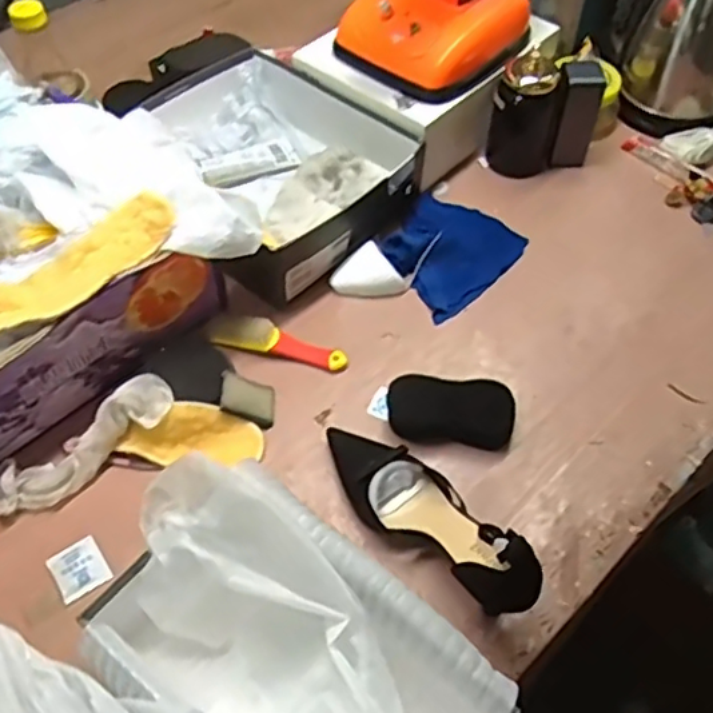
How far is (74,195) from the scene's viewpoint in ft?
2.409

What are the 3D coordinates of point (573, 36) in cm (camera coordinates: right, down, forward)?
(30.1, -44.4, 104.1)

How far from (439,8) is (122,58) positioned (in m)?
0.661

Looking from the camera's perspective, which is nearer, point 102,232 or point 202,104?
point 102,232

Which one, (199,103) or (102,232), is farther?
(199,103)

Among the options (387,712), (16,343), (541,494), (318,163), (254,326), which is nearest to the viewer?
(387,712)

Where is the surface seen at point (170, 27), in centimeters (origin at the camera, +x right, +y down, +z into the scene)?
(-32.0, -56.5, 128.8)

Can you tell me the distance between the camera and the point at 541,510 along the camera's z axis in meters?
0.716

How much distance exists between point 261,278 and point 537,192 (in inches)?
15.24

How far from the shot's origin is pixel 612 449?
752 mm

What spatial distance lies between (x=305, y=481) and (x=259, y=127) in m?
0.528

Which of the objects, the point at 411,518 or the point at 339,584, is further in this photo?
the point at 411,518

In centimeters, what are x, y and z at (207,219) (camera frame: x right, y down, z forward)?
(-14.2, -13.0, 71.4)

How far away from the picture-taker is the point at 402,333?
84.5 centimetres

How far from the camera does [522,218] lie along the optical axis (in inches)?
36.64

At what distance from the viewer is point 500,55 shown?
95.6 centimetres

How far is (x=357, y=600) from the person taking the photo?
576 millimetres

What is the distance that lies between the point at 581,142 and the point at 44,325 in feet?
2.278

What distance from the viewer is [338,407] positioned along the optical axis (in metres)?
0.787

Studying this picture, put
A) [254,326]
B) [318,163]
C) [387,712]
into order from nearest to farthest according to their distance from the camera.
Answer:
1. [387,712]
2. [254,326]
3. [318,163]

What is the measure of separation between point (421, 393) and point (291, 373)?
0.142m

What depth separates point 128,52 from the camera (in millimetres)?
1293

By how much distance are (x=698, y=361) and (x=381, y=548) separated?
0.415m
